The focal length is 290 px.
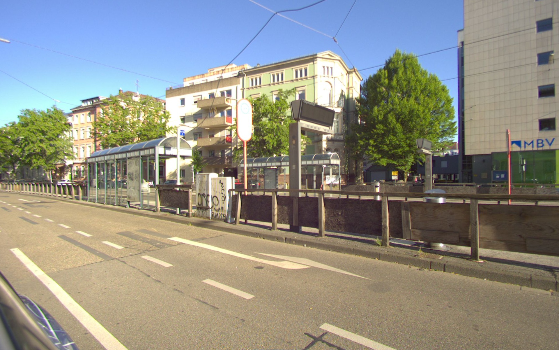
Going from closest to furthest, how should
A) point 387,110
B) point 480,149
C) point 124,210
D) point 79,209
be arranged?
point 124,210 < point 79,209 < point 387,110 < point 480,149

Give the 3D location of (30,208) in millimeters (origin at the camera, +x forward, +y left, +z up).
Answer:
(15168, 12776, -1737)

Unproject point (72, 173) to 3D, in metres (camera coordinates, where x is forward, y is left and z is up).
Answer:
(60.71, 42.39, 0.18)

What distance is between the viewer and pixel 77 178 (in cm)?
5969

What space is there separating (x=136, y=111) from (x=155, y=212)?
118 feet

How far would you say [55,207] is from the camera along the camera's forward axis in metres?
15.6

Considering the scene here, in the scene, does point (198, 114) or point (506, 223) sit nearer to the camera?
point (506, 223)

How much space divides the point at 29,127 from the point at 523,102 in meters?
73.4

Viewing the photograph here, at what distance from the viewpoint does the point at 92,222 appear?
9.92 meters

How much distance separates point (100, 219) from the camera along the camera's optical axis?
10524 mm

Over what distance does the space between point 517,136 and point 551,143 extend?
4928 millimetres

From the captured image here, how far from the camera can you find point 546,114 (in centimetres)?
2925

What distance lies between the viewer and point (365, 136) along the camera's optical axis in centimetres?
3008

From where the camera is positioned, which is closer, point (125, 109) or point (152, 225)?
point (152, 225)

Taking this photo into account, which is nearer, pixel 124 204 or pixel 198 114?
pixel 124 204

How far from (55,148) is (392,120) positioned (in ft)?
189

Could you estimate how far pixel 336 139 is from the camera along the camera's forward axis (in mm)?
34782

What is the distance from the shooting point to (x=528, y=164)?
26801 mm

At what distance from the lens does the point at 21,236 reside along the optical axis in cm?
772

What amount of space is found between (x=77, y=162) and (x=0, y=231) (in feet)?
202

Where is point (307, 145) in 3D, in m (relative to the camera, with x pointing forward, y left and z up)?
(36.11, -4.02, 3.41)

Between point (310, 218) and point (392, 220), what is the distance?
188 cm

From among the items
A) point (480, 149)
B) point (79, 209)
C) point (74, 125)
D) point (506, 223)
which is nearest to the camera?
point (506, 223)
